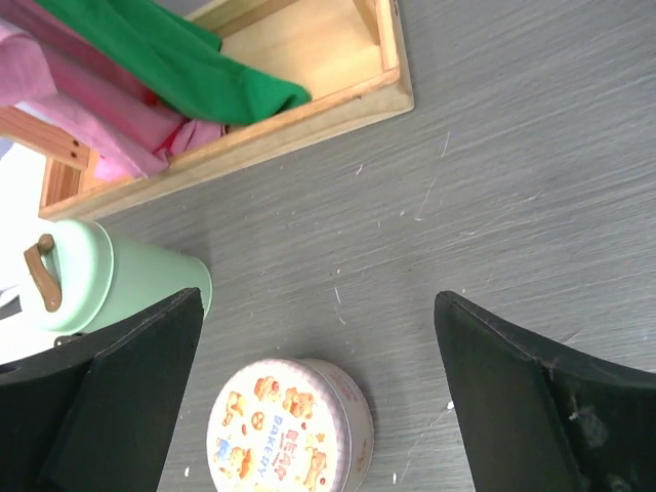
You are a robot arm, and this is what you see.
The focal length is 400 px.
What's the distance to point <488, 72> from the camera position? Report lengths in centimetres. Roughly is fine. Estimated at 40 cm.
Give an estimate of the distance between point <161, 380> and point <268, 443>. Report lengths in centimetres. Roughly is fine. Somewhere around 25 cm.
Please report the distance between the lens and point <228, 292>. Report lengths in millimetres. Somewhere near 473 mm.
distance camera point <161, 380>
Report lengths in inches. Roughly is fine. That's 4 in.
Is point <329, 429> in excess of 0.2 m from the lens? yes
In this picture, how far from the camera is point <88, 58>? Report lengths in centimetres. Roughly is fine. Point <88, 58> sits about 41 cm away.
